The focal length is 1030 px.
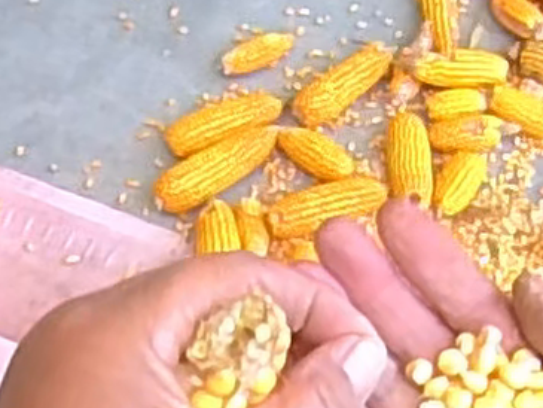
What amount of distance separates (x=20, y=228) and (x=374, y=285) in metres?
0.897

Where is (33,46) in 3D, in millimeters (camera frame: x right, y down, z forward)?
(-278, -186, 1256)

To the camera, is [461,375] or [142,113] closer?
[461,375]

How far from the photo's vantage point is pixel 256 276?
282 mm

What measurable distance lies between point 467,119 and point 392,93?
96mm

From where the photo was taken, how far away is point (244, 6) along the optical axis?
125.7 cm

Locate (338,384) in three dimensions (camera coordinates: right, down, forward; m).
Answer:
(0.018, 0.048, 0.276)

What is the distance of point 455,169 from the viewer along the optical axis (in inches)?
43.89

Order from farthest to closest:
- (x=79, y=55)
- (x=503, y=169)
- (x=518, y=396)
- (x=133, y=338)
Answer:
(x=79, y=55), (x=503, y=169), (x=518, y=396), (x=133, y=338)

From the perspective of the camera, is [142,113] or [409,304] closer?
[409,304]

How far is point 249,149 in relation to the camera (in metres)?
1.125

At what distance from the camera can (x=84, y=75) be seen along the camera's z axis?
1227mm

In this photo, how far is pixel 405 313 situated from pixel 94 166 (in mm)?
888

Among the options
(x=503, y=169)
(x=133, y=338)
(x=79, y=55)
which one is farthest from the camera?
(x=79, y=55)

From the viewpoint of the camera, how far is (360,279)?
12.21 inches

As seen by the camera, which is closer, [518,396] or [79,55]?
[518,396]

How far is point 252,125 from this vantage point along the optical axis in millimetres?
1145

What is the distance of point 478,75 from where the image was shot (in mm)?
1135

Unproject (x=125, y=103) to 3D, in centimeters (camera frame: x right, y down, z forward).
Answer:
(-16.4, -11.5, 120.4)

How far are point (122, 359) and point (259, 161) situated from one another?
87.8 cm

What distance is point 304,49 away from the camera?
3.999 feet

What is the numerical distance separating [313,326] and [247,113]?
0.879m

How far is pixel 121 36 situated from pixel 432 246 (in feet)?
3.236
